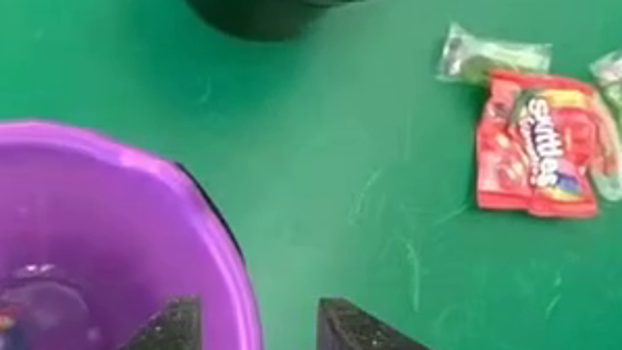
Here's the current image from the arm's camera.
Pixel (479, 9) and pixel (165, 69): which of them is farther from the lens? pixel (479, 9)
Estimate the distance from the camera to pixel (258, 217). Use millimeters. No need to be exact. 389
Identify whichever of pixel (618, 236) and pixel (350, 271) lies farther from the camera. pixel (618, 236)
